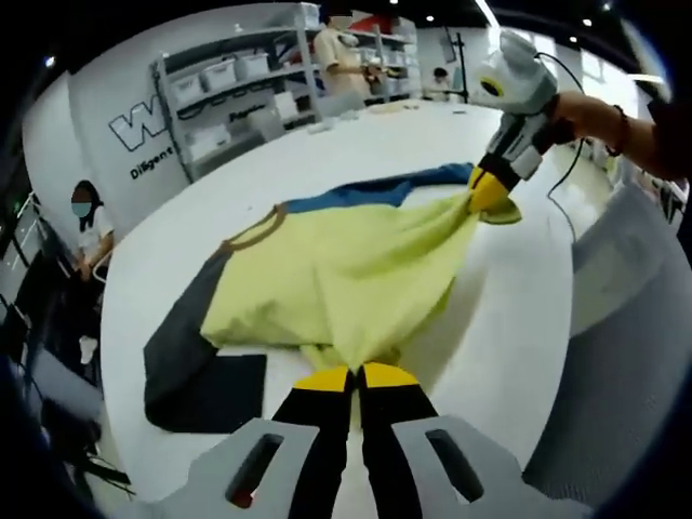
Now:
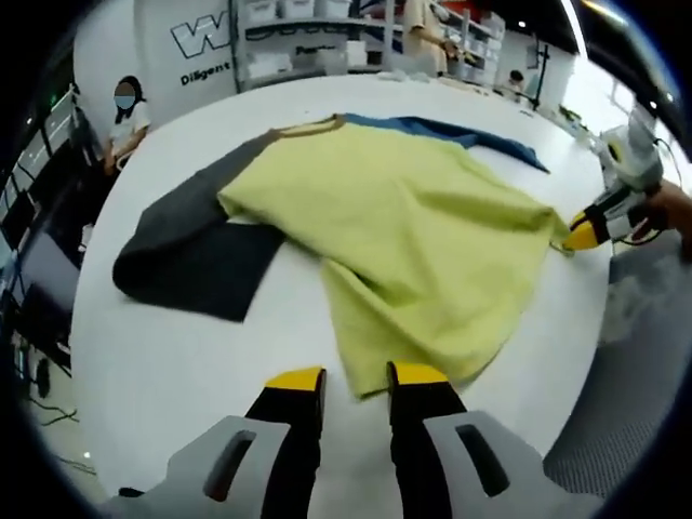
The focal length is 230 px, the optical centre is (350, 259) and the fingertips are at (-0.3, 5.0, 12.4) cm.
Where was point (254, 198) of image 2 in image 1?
[231, 324]
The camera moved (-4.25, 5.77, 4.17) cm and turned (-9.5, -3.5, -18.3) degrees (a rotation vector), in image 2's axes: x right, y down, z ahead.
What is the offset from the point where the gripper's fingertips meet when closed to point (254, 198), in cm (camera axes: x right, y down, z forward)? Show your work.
Same point in image 1: (231, 324)
Lens distortion: too large to triangulate
Depth ≈ 19.4 cm
Right of the camera ≈ -8.9 cm
Down from the camera ≈ -5.6 cm
From the fingertips = (right, down, depth) - fingertips = (-8.9, -5.6, 19.4) - (-0.3, 5.0, 12.4) = (-8.6, -10.6, 7.0) cm
Between the fingers? no
